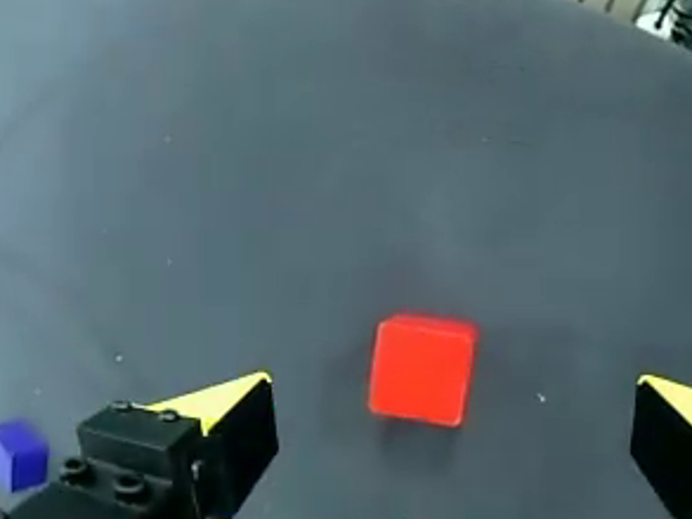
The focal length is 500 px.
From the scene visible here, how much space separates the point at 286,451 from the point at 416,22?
0.615ft

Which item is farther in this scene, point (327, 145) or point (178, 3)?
point (178, 3)

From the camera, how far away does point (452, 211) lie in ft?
0.594

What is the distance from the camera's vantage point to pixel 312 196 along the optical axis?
0.199 metres

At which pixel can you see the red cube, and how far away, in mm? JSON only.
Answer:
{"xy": [421, 369], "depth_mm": 153}

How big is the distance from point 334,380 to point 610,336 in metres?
0.107

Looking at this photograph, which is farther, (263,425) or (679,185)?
(679,185)

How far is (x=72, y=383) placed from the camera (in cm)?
24.0

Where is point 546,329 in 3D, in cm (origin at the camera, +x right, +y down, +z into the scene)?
(7.2, 2.7, 16.9)

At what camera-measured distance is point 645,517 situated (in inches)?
6.05

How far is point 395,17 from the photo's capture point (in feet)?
0.626

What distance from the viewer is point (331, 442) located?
19.4cm

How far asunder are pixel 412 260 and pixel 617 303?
3.09 inches

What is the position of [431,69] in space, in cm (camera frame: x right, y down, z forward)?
(3.2, -7.5, 18.5)

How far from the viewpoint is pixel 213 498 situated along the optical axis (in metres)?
0.079

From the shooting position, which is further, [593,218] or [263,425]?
[593,218]

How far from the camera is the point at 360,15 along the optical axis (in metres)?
0.196

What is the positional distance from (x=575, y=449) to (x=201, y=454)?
144 mm
